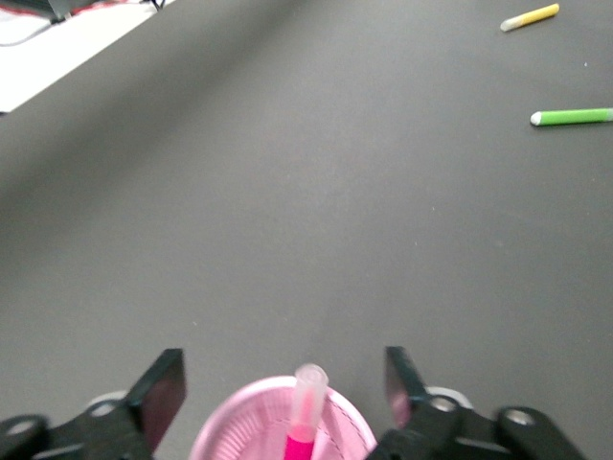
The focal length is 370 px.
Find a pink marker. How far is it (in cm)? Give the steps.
Location: (306, 410)
Opposite edges: (291, 410), (321, 415)
Size in the image = sqrt((321 - 291)^2 + (415 - 410)^2) = 30 px
True size ≈ 1.5 cm
Distance = focal length * true size / size in the image = 370 * 1.5 / 30 = 18.5 cm
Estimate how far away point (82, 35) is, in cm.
56.4
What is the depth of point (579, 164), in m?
0.43
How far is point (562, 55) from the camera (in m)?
0.57
